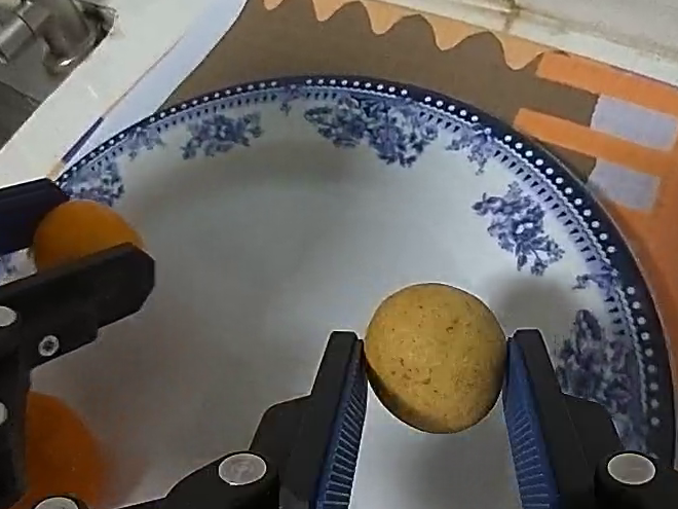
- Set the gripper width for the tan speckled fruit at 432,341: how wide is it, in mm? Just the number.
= 25
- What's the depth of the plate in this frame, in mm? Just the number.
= 194
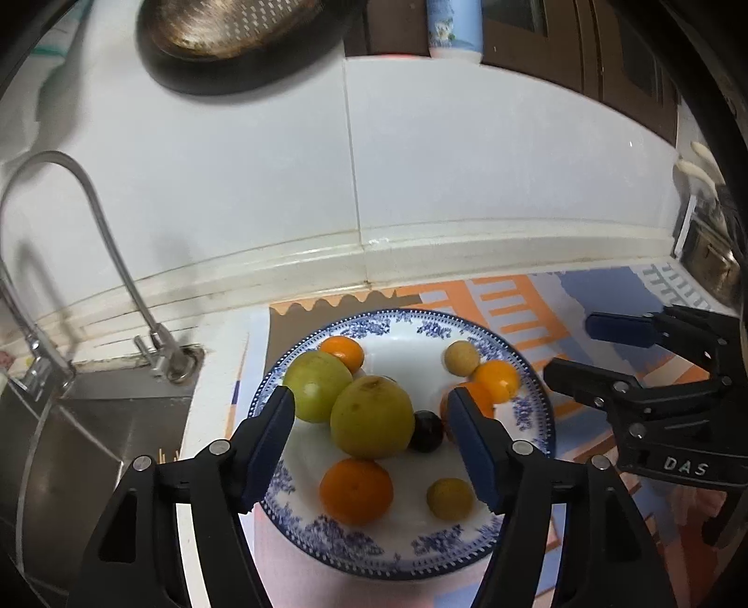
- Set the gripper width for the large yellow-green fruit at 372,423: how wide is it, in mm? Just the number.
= 45
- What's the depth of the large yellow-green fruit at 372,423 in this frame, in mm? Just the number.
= 139
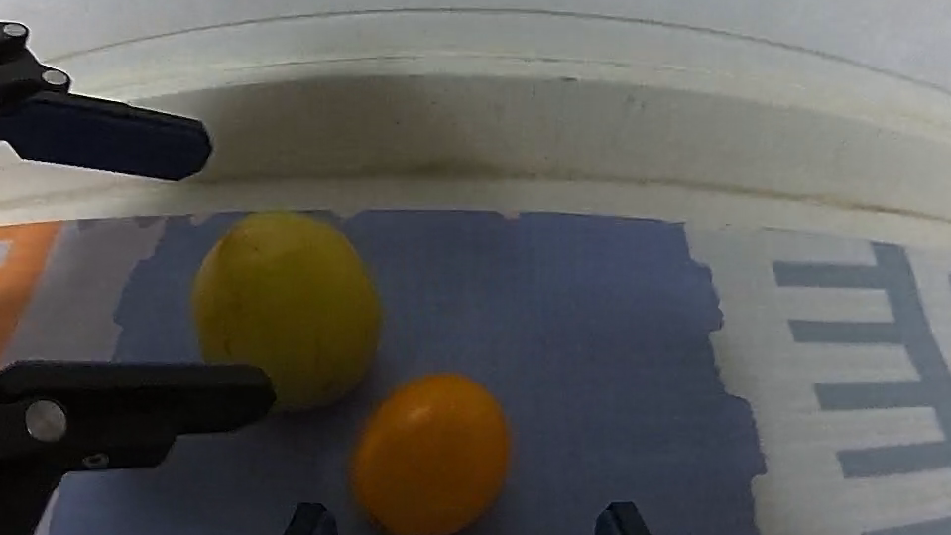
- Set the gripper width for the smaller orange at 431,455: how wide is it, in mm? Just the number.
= 36
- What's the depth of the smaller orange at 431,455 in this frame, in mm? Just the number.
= 122
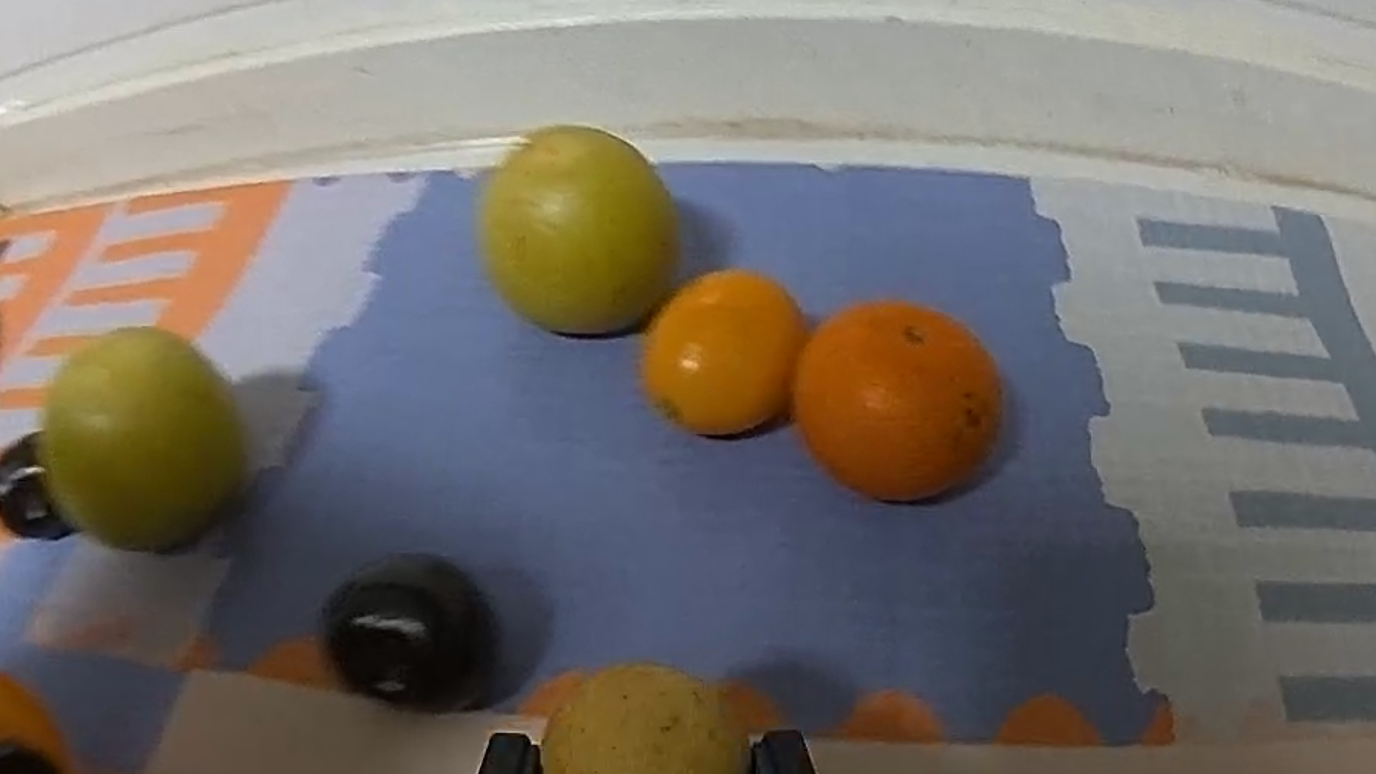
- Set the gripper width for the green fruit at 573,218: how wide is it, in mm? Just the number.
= 45
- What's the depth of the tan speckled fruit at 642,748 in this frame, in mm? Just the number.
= 104
